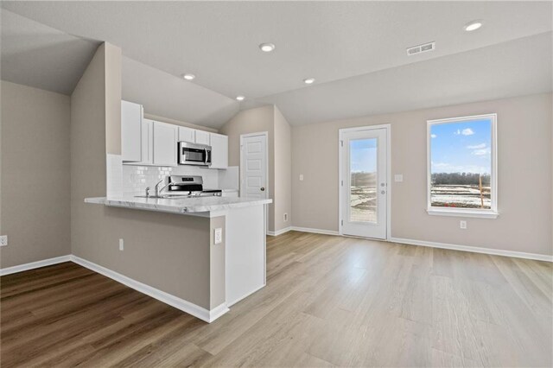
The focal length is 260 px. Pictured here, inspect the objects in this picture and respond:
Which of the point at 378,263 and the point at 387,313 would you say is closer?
the point at 387,313

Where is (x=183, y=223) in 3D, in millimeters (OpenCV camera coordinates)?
(-819, 347, 2254)

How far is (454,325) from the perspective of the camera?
78.4 inches

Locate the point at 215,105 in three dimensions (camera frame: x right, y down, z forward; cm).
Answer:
(-120, -154, 504)

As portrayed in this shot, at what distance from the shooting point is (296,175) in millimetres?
5688

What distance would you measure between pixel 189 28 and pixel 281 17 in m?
0.93

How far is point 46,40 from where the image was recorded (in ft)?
8.86

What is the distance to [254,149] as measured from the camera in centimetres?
539

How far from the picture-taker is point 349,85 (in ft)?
13.8

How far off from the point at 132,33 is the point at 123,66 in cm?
86

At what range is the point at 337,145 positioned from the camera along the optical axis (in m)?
5.20

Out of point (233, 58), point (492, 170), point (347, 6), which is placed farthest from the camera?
point (492, 170)

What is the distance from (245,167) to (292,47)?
2990mm

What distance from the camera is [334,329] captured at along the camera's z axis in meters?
1.94

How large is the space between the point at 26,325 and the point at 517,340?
12.1ft

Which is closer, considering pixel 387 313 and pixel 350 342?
pixel 350 342

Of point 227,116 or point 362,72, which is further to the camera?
point 227,116

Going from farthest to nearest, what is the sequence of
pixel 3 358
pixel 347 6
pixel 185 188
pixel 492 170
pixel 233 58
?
pixel 185 188 → pixel 492 170 → pixel 233 58 → pixel 347 6 → pixel 3 358

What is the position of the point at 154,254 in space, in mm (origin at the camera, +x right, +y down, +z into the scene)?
(-1196, 689, 2498)

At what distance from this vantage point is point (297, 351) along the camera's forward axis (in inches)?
67.0

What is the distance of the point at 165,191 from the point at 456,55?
16.2 ft

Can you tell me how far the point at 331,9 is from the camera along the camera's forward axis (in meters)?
2.27

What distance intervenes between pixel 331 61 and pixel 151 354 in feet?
11.4
